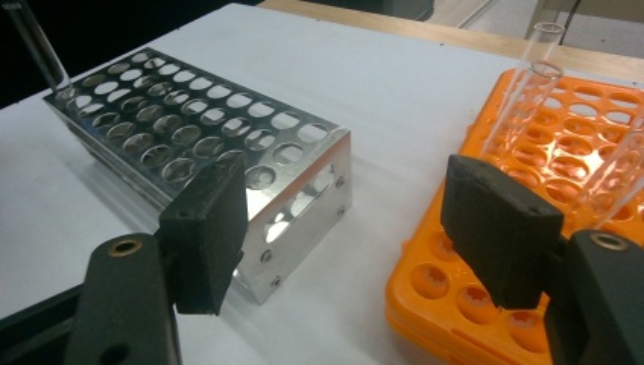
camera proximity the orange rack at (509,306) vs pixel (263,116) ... The orange rack at (509,306).
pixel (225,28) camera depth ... 527 millimetres.
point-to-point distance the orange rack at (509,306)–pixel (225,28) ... 565 millimetres.
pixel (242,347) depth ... 193 millimetres.
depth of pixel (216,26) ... 538 millimetres.
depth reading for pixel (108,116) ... 243 millimetres.
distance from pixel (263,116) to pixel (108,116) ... 121 millimetres.
